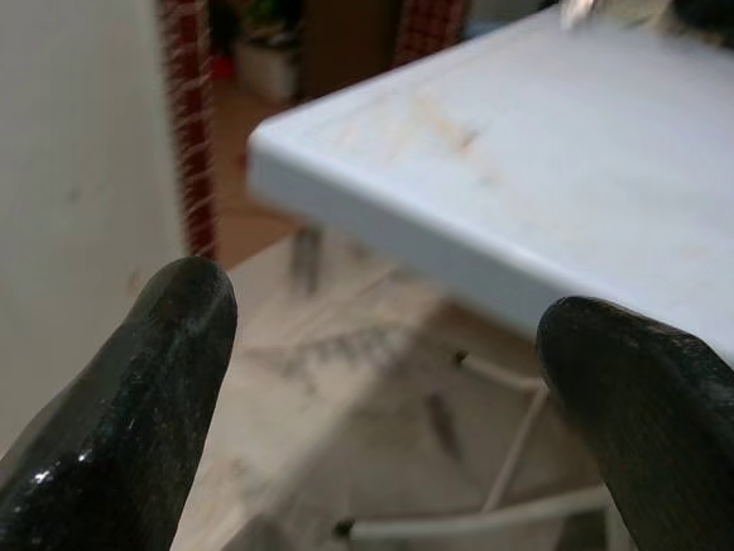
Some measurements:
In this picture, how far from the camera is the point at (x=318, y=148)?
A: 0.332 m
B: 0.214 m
A
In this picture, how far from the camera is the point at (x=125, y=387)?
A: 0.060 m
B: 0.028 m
A
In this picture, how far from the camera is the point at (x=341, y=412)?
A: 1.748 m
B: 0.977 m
B
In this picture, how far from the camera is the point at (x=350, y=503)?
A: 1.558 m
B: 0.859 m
B
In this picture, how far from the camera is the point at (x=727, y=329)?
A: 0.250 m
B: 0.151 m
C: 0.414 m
A
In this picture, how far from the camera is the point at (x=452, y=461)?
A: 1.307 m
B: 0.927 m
B
